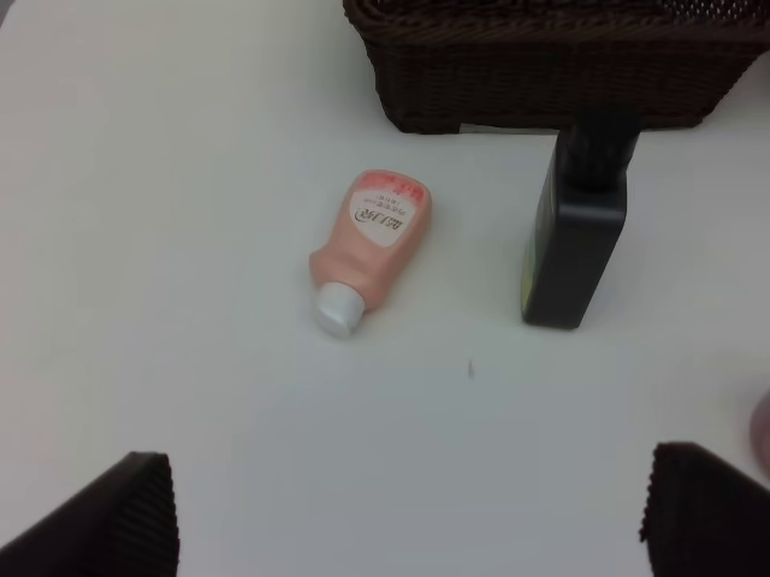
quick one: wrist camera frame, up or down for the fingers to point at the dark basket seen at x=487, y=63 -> Direction: up.
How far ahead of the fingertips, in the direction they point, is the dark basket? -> 385 mm in the pointing direction.
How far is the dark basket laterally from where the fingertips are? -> Just about 61 mm right.
